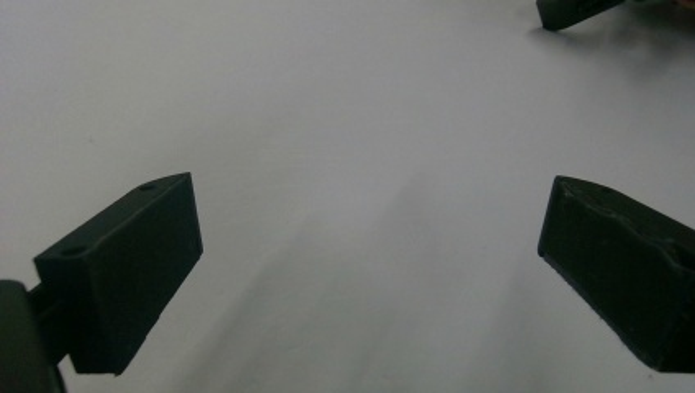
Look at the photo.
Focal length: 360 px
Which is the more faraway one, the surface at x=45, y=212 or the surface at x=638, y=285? The surface at x=45, y=212.
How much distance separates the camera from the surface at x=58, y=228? 5 in.
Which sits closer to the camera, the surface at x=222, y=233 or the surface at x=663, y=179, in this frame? The surface at x=222, y=233.
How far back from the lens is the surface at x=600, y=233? 3 in.
